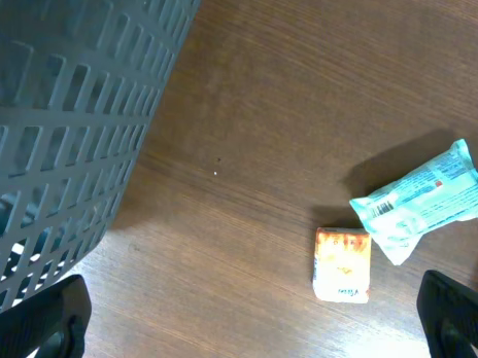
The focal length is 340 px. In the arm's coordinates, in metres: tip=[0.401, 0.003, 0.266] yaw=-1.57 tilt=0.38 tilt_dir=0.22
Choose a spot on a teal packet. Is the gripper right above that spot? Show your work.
Teal packet: pixel (442, 194)
Spot straight below the gripper: (277, 184)
Gap right in the image: about 0.157 m
Gap up in the image: about -0.002 m
Image right, in the arm's axes = (cos(yaw), sin(yaw)) = (cos(-1.57), sin(-1.57)) = (0.001, -1.000)
Image up, in the arm's axes = (-sin(yaw), cos(yaw)) = (1.000, 0.001)
Move = gap right * image right + gap up * image up = 0.157 * (0.001, -1.000) + (-0.002) * (1.000, 0.001) = (-0.002, -0.157) m
New position = tip + move = (0.401, 0.003) + (-0.002, -0.157) = (0.399, -0.154) m
Length of the move = sqrt((-0.002)^2 + (-0.157)^2) = 0.157 m
Lined up (within 0.02 m)? 0.157 >= 0.02, so no
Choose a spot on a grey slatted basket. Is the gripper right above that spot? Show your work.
Grey slatted basket: pixel (50, 58)
Spot straight below the gripper: (277, 184)
Gap right in the image: about -0.101 m
Gap up in the image: about 0.081 m
Image right, in the arm's axes = (cos(yaw), sin(yaw)) = (cos(-1.57), sin(-1.57)) = (0.001, -1.000)
Image up, in the arm's axes = (-sin(yaw), cos(yaw)) = (1.000, 0.001)
Move = gap right * image right + gap up * image up = -0.101 * (0.001, -1.000) + 0.081 * (1.000, 0.001) = (0.081, 0.101) m
New position = tip + move = (0.401, 0.003) + (0.081, 0.101) = (0.482, 0.104) m
Length of the move = sqrt(0.081^2 + 0.101^2) = 0.129 m
Lined up (within 0.02 m)? 0.129 >= 0.02, so no
